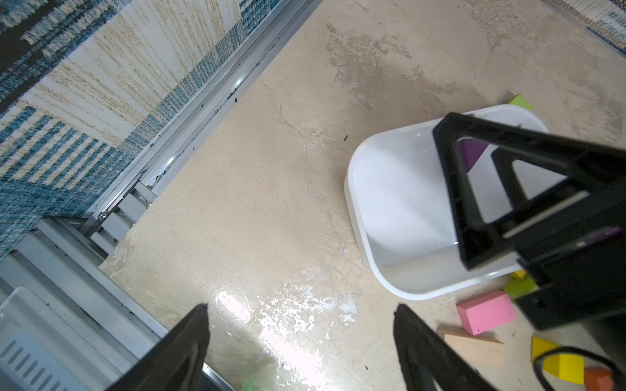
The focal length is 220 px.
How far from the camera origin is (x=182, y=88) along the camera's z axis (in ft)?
1.05

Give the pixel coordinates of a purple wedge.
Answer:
(472, 154)

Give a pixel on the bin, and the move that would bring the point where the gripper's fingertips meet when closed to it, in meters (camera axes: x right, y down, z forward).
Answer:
[389,210], offset (0.113, -0.025, 0.190)

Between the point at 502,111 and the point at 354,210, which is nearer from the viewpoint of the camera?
the point at 354,210

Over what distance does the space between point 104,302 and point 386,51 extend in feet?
1.57

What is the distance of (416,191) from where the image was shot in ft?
0.95

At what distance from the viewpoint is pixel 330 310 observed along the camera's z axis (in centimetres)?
26.5

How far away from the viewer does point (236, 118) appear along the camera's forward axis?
0.975 feet

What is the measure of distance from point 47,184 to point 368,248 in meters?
0.36

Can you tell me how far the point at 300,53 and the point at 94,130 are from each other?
10.76 inches

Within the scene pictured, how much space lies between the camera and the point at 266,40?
1.112 ft

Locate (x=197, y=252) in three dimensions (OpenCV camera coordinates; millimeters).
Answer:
(-128, 71, 267)

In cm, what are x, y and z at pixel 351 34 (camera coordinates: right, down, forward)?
(7.3, -21.6, 32.5)

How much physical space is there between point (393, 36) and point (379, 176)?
0.677 feet

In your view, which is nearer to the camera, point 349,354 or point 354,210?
point 354,210

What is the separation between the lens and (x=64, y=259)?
0.852ft

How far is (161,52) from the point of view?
0.26m

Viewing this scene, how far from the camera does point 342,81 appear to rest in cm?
31.3

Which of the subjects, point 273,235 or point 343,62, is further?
point 343,62
